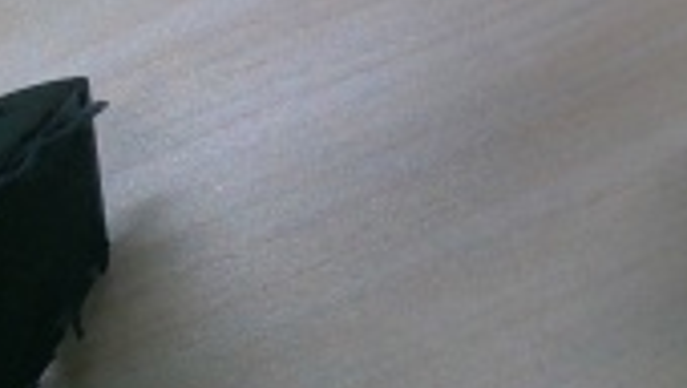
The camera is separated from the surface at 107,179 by 11 cm.
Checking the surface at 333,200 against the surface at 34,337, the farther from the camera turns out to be the surface at 333,200.
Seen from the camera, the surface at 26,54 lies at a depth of 12 cm.
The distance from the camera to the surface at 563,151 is 11 cm.
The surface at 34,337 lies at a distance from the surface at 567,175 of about 6 cm.
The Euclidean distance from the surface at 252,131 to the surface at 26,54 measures 3 cm.
